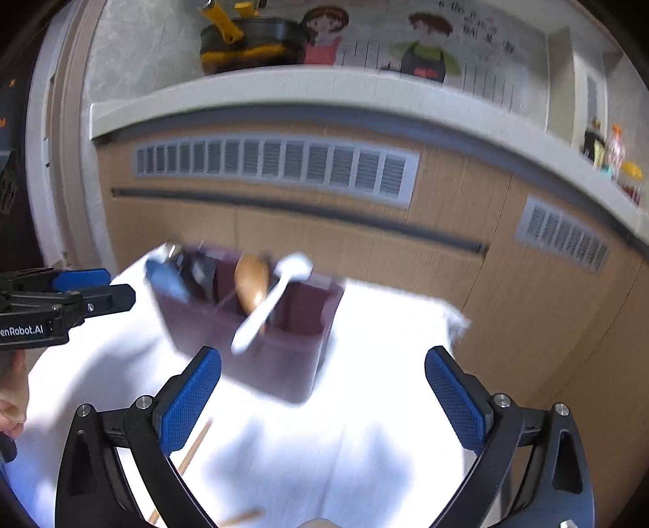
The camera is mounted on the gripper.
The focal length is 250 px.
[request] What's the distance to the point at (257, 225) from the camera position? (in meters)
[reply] 0.428 meters
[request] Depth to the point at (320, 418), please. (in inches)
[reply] 8.7 inches
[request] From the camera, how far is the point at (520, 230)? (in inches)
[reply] 12.3 inches
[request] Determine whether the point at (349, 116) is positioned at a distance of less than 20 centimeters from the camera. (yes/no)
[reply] no
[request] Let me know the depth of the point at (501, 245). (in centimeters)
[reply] 33.4 centimeters
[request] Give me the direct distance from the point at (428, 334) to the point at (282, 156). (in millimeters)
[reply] 349 millimeters
